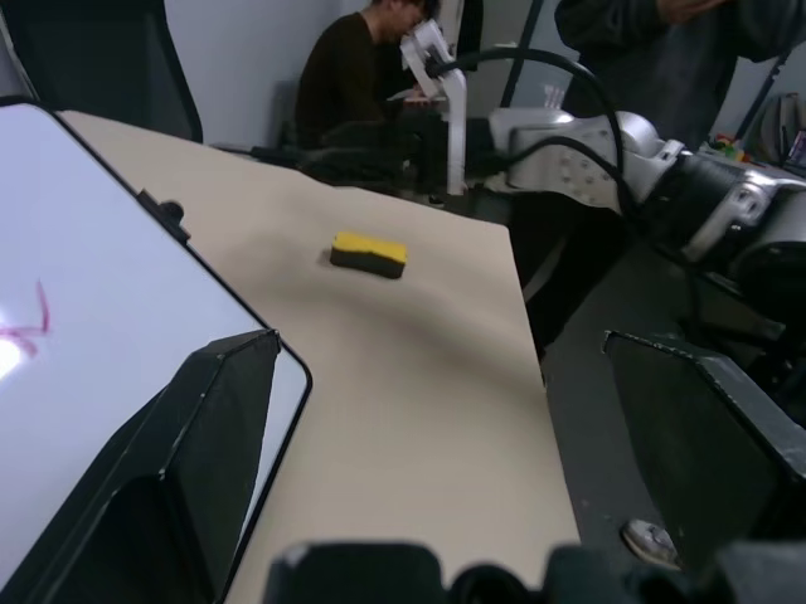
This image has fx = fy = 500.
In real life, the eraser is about 6.9 cm long.
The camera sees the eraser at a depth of 44.9 cm.
